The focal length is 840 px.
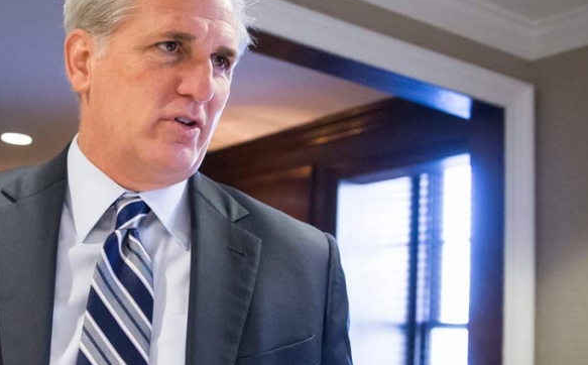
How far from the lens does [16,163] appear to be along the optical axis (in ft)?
22.3

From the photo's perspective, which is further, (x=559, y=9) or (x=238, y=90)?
(x=238, y=90)

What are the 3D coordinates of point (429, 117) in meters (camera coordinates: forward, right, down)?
(4.12, 0.65, -0.31)

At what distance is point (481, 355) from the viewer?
3319mm

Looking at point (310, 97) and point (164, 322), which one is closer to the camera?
point (164, 322)

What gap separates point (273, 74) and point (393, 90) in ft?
3.39

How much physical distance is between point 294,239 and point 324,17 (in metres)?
1.73

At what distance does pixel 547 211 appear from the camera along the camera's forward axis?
3318 millimetres

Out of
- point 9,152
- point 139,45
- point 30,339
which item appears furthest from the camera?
point 9,152

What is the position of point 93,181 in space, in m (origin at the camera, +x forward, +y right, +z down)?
(1.11, -0.27, 0.00)

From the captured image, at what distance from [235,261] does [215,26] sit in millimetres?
321

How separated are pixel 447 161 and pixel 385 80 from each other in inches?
45.9

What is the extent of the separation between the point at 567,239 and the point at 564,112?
497 mm

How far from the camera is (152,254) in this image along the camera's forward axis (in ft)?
3.63

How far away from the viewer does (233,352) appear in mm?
1037

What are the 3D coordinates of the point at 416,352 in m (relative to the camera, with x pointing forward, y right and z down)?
(4.45, 0.64, 0.90)

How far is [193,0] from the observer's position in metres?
1.14

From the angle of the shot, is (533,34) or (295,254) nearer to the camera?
(295,254)

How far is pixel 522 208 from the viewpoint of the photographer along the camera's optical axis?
331 cm

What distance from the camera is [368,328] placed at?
4587 millimetres

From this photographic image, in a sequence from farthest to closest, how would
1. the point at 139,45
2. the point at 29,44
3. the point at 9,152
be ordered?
the point at 9,152, the point at 29,44, the point at 139,45

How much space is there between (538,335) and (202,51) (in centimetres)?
249

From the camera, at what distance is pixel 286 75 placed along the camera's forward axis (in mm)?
4125
